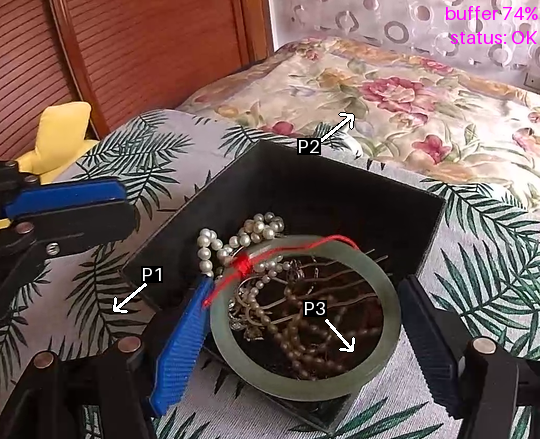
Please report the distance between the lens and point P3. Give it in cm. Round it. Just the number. 15
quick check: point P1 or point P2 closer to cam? point P1
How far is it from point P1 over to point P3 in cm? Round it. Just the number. 16
